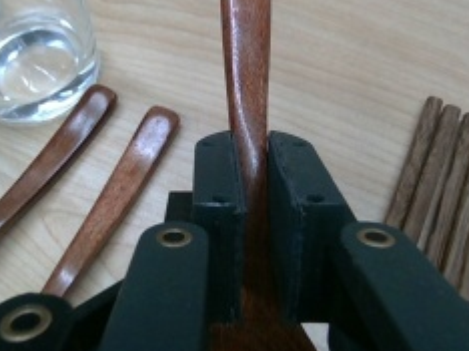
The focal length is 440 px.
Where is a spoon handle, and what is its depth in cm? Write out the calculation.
Pixel: (153, 135)
Opposite edges: (99, 197), (127, 213)
Apparent span = sqrt((127 - 99)**2 + (213 - 197)**2) = 32 px
Real span ~ 1.3 cm
Depth = focal length * real span / apparent span = 440 * 1.3 / 32 = 17.9 cm
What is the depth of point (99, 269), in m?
0.17
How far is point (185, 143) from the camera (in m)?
0.20
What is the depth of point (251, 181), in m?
0.10
